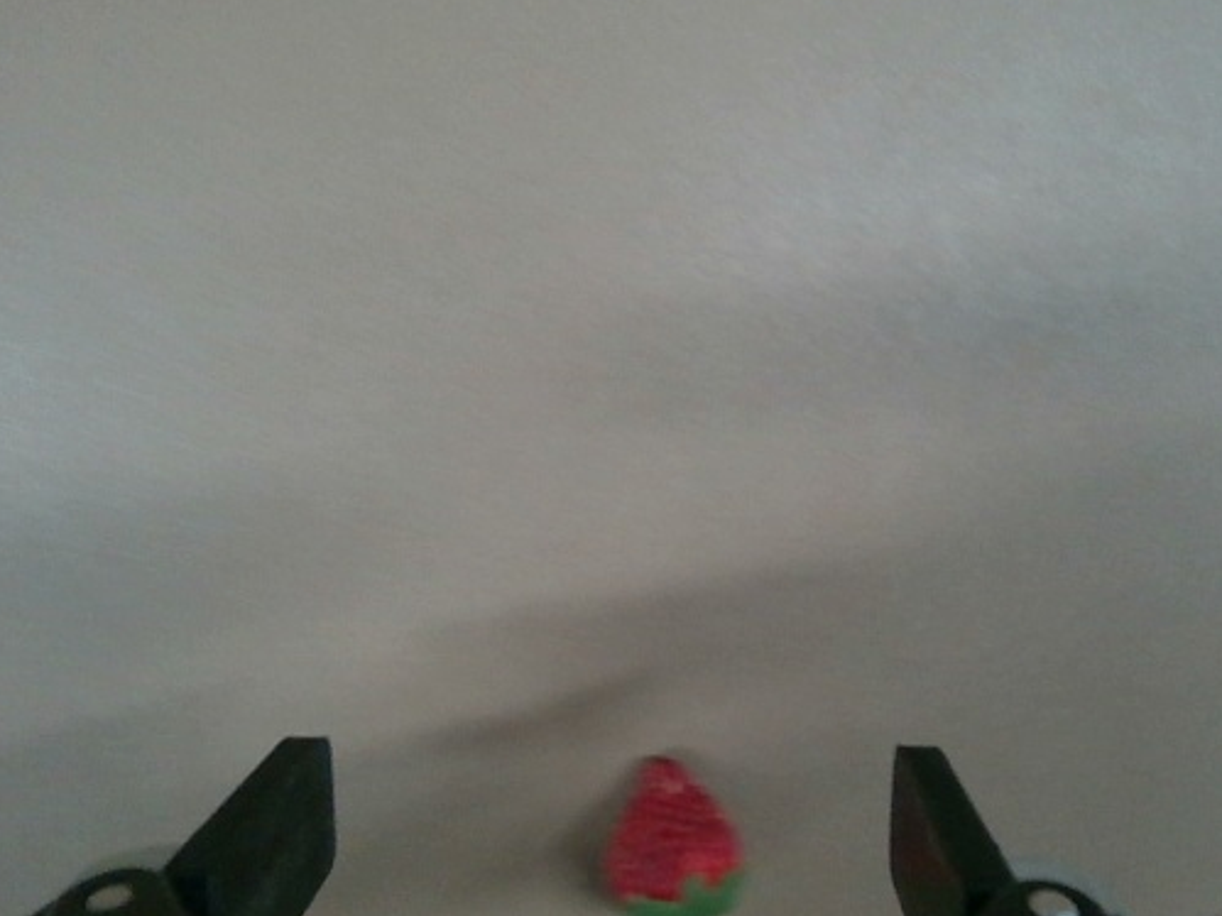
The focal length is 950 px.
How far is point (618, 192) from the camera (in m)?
0.22
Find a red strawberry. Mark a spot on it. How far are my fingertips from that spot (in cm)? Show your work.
Where the fingertips would meet: at (614, 800), depth ≈ 16.4 cm
Red strawberry: at (674, 858), depth ≈ 21.2 cm
Ahead = object depth - fingertip depth = 21.2 - 16.4 = 4.8 cm
Right of the fingertips ≈ 1.1 cm
Down from the fingertips ≈ 3.1 cm
Distance = sqrt(ahead^2 + right^2 + down^2) = sqrt(4.8^2 + 1.1^2 + 3.1^2) = 5.8 cm
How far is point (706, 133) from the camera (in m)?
0.22
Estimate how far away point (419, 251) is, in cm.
21.4
